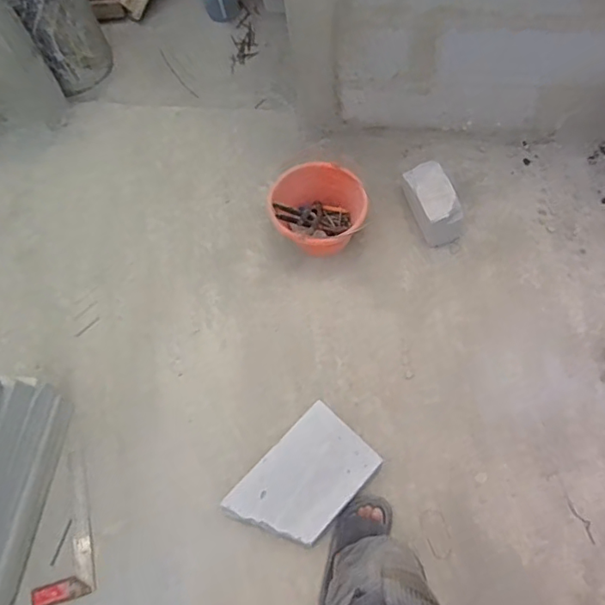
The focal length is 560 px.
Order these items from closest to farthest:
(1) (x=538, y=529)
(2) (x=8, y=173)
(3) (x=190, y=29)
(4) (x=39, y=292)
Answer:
(1) (x=538, y=529)
(4) (x=39, y=292)
(2) (x=8, y=173)
(3) (x=190, y=29)

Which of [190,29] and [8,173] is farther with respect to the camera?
[190,29]

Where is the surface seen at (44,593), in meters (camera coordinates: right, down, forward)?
(-0.549, 0.628, 1.321)

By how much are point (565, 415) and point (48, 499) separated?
1245mm

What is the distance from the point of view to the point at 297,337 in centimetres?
148.7

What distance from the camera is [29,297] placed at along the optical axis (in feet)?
5.30

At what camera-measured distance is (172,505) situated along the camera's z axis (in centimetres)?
132.5

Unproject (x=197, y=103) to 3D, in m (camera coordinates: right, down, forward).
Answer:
(-0.330, -0.654, 1.847)

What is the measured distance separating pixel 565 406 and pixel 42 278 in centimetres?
144.0

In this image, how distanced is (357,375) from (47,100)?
1304 millimetres

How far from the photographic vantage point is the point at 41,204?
69.38 inches

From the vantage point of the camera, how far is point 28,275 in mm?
1661

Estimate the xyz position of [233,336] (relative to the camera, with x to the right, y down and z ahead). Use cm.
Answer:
(-17.0, 8.4, 150.1)

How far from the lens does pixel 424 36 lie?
1.33 meters

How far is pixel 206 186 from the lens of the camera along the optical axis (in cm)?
168.9

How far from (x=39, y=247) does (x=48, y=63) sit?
22.27 inches

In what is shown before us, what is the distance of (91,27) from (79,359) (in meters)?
1.04

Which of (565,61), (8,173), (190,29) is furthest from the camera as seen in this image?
(190,29)

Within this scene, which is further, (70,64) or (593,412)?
(70,64)

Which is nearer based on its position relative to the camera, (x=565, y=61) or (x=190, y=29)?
(x=565, y=61)

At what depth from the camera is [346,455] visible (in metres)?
1.26

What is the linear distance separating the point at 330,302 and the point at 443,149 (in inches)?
23.90

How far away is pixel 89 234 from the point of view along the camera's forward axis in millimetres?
1691
